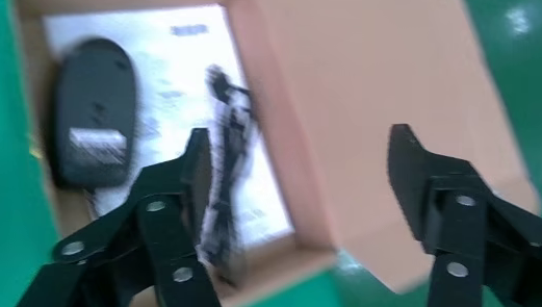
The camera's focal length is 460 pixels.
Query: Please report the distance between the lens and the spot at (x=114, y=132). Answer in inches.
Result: That's 12.8 in.
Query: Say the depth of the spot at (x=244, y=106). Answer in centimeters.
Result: Close to 39.9 cm.
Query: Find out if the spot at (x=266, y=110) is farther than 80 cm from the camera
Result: No
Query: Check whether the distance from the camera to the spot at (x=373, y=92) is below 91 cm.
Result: Yes
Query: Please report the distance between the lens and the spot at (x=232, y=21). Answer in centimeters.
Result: It's about 41.3 cm away.
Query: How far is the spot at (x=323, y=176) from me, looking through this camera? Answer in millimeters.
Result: It's roughly 365 mm from the lens.
